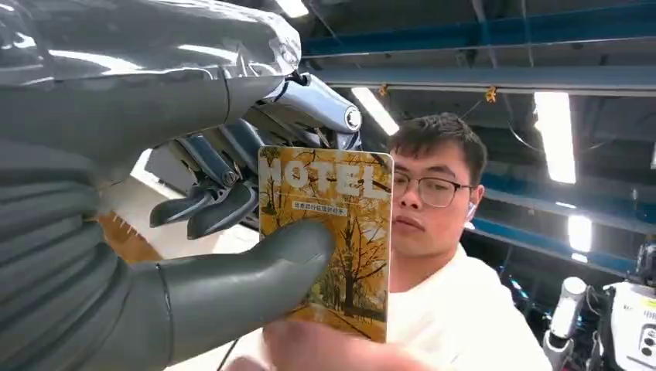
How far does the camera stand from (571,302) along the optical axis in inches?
61.77

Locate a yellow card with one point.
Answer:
[336, 229]
